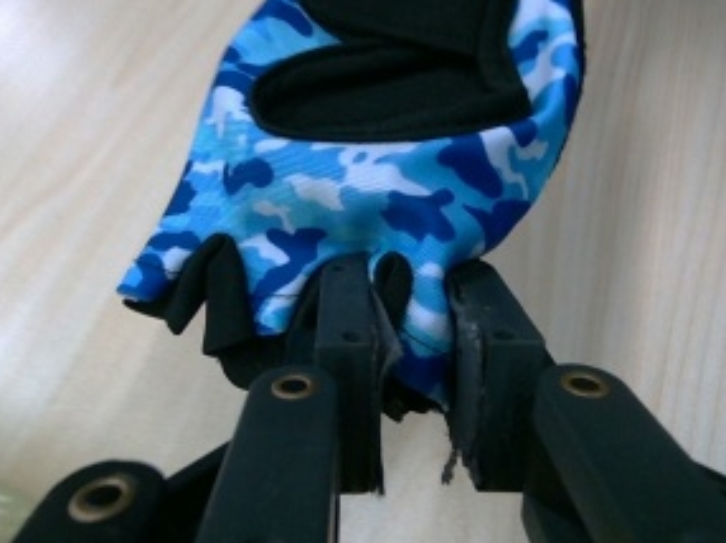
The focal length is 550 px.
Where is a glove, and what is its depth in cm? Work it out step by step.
Position in the image: (392, 102)
Edges: (214, 79), (521, 215)
Size in the image = √((521 − 214)² + (215 − 79)²) = 336 px
Real size ≈ 6.2 cm
Distance from the camera = focal length × real size / size in the image = 550 × 6.2 / 336 = 10.1 cm
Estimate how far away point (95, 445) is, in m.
0.167
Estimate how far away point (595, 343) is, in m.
0.146
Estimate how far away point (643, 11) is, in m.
0.197
